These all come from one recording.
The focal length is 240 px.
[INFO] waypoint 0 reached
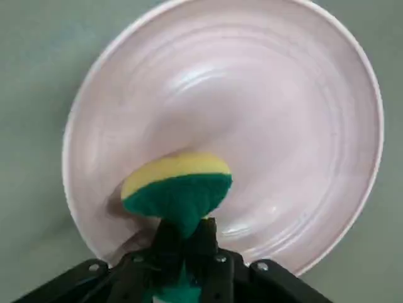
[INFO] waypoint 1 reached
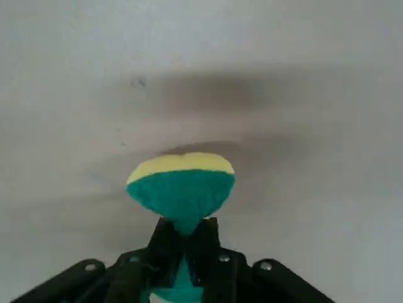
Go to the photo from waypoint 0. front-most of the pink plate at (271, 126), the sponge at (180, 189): The sponge.
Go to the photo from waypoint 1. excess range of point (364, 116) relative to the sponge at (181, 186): 4.9 cm.
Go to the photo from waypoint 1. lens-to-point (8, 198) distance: 21.5 cm.
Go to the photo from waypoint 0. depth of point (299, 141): 17.2 cm.
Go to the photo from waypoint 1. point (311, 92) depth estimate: 18.0 cm.
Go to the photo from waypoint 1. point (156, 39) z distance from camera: 16.7 cm.
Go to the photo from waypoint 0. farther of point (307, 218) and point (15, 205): Point (307, 218).
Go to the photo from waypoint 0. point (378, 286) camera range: 24.6 cm.
